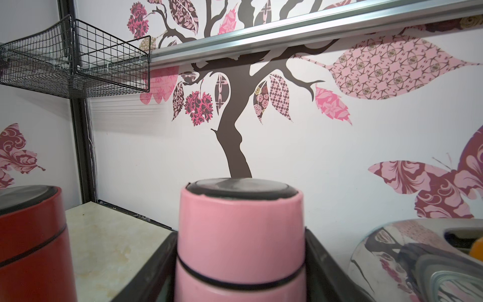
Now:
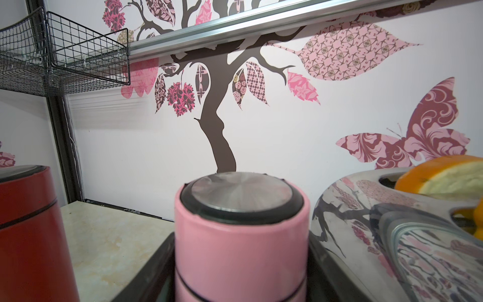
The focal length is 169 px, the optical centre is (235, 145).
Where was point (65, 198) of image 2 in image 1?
[80, 198]
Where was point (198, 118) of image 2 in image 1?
[215, 129]
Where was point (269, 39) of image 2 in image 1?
[297, 51]
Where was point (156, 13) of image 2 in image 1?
[179, 21]
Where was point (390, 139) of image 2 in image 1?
[436, 170]
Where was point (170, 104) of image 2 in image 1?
[188, 113]
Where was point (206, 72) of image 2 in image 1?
[226, 82]
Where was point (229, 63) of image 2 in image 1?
[251, 74]
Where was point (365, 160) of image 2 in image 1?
[403, 191]
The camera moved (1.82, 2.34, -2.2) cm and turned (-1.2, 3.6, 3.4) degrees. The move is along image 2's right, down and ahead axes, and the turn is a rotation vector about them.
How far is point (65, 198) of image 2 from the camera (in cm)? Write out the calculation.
In image 1: (80, 198)
Lens distortion: small
Corrected for the turn = (80, 198) rotated by (1.2, -3.6, -3.4) degrees = (64, 207)
Disparity in y = 207 − 198 = 9 px, too small to triangulate
Estimated depth ≈ 61.3 cm
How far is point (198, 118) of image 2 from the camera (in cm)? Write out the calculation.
In image 1: (215, 129)
Lens distortion: small
Corrected for the turn = (215, 129) rotated by (1.2, -3.6, -3.4) degrees = (203, 127)
Disparity in y = 127 − 118 = 9 px, too small to triangulate
Estimated depth ≈ 44.0 cm
